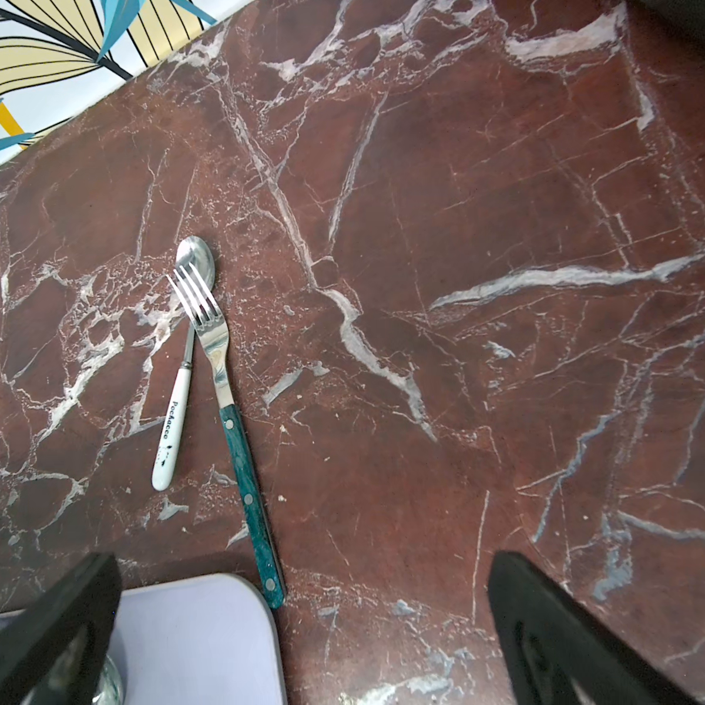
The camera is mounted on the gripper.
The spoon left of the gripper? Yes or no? Yes.
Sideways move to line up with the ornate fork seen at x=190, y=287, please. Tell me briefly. Best guess: 8.4 cm to the left.
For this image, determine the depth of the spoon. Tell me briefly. It's 30.1 cm away.
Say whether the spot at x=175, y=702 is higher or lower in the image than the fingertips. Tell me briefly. The spot at x=175, y=702 is lower in the image.
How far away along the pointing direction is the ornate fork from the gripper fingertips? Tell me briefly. 21.8 cm or so.
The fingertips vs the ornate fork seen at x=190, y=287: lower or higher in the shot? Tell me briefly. In the shot, the fingertips appear lower than the ornate fork seen at x=190, y=287.
